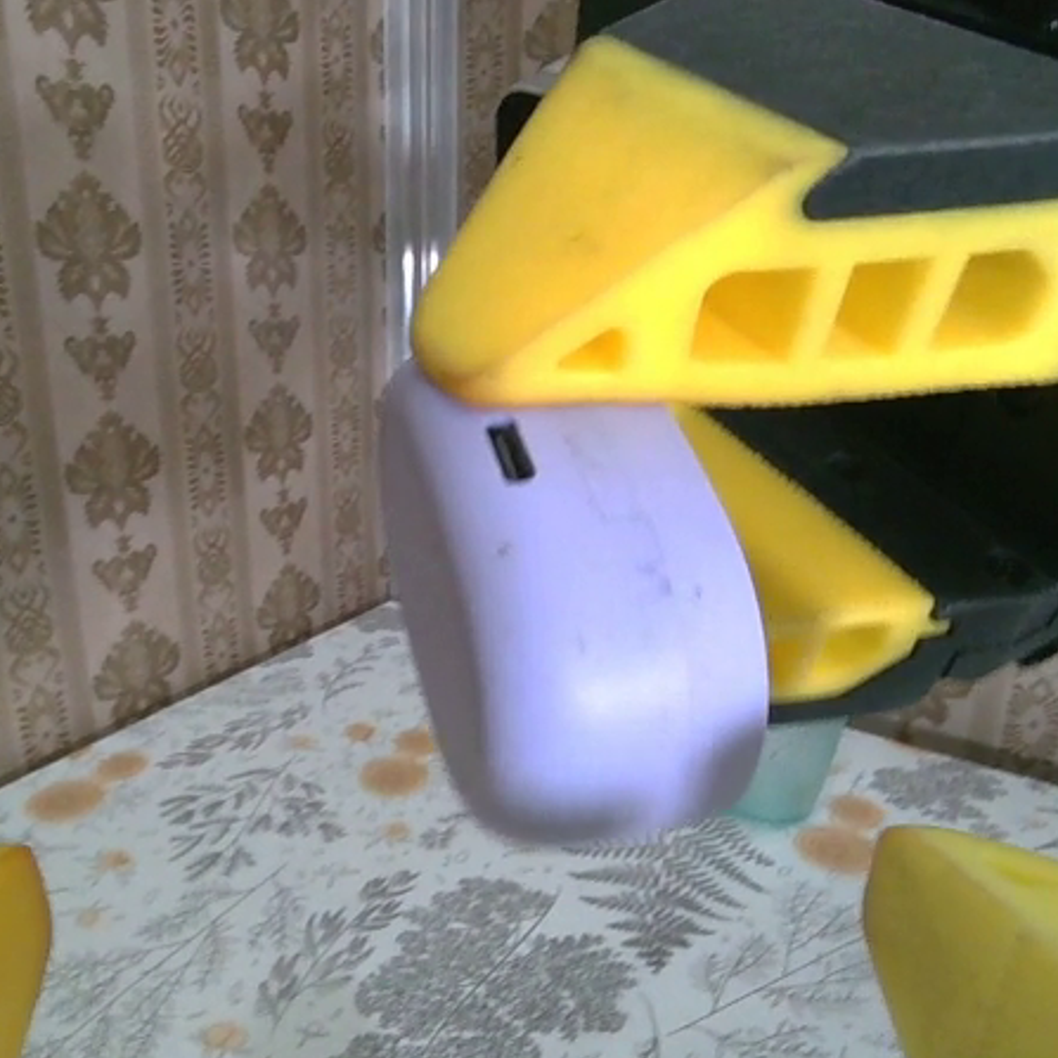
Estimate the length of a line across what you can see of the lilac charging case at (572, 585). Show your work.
True size: about 4.1 cm
Opposite edges: (522, 413), (645, 835)
Apparent size = sqrt((645 - 522)^2 + (835 - 413)^2) = 440 px
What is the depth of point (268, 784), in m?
0.52
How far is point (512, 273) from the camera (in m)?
0.09
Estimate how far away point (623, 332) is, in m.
0.08
